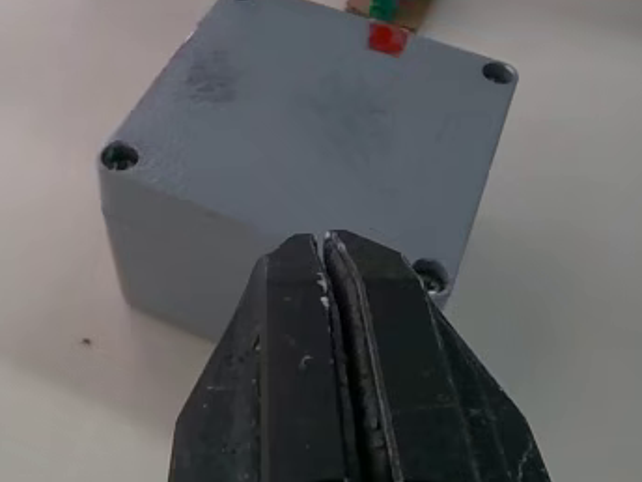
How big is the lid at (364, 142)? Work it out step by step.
Physical size ≈ 6.7 cm
Edges: (159, 76), (484, 181)
Apparent size = √((484 - 159)² + (181 - 76)²) = 342 px
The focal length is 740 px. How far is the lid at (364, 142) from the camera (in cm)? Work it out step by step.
Distance from the camera = focal length × physical size / apparent size = 740 × 6.7 / 342 = 14.5 cm
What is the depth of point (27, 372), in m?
0.157
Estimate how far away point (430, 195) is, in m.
0.136
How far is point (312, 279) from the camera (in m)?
0.076
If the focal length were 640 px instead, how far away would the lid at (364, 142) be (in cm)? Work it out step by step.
Distance from the camera = focal length × physical size / apparent size = 640 × 6.7 / 342 = 12.5 cm
